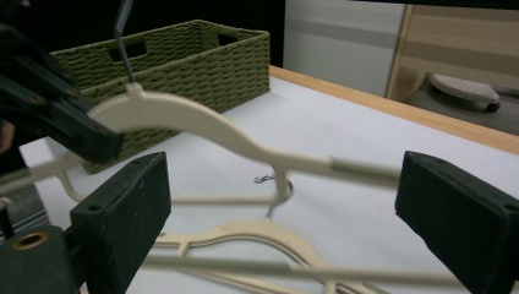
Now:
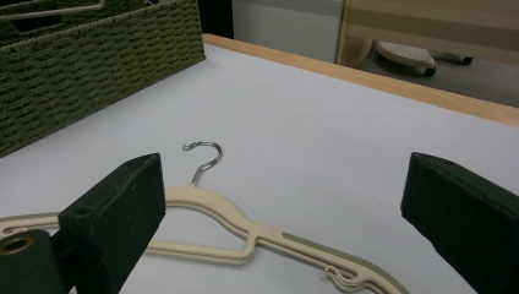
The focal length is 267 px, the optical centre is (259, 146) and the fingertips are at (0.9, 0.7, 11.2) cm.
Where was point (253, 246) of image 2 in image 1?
[334, 293]
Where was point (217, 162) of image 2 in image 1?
[288, 198]
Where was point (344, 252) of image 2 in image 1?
out of view
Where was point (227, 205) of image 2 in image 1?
[302, 244]
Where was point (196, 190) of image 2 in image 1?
[272, 226]
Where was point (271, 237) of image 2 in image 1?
[350, 285]
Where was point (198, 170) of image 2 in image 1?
[271, 204]
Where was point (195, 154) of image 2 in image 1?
[267, 188]
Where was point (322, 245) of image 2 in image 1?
out of view
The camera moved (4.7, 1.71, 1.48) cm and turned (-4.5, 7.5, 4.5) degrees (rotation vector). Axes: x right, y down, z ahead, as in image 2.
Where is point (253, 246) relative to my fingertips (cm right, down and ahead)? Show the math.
Same point in image 1: (334, 293)
Lens distortion: small
With the camera's turn undone = (334, 293) rotated by (4.5, -7.5, -4.5) degrees = (305, 258)
Disparity in x = 305 - 253 = 52 px
Pixels from centre = 305 - 259 = 46 px
Depth = (focal length × move right - pixels from centre × move ahead) / disparity = (267 × 4.7 - 46 × 1.48) / 52 = (1254.9 - 68.08) / 52 = 1186.82 / 52 = 22.8 cm
Right of the camera = (x - centre x) × depth / focal length = (253 - 259) × 22.8 / 267 = -0.5 cm
Down from the camera = (y - centre y) × depth / focal length = (246 - 146) × 22.8 / 267 = 8.5 cm
Offset = (right, down, depth) - fingertips = (-0.5, 8.5, 22.8) - (0.9, 0.7, 11.2) = (-1.4, 7.8, 11.6) cm
Between the fingers? no
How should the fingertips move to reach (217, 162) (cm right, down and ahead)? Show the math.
Same point in image 1: (288, 198)
Lens distortion: small
With the camera's turn undone = (288, 198) rotated by (4.5, -7.5, -4.5) degrees = (256, 175)
Disparity in x = 256 - 217 = 39 px
Pixels from centre = 256 - 259 = -3 px
Depth = (focal length × move right - pixels from centre × move ahead) / disparity = (267 × 4.7 - (-3) × 1.48) / 39 = (1254.9 - (-4.44)) / 39 = 1259.34 / 39 = 32.3 cm
Right of the camera = (x - centre x) × depth / focal length = (217 - 259) × 32.3 / 267 = -5.1 cm
Down from the camera = (y - centre y) × depth / focal length = (162 - 146) × 32.3 / 267 = 1.9 cm
Offset = (right, down, depth) - fingertips = (-5.1, 1.9, 32.3) - (0.9, 0.7, 11.2) = (-6.0, 1.2, 21.1) cm
Between the fingers? no
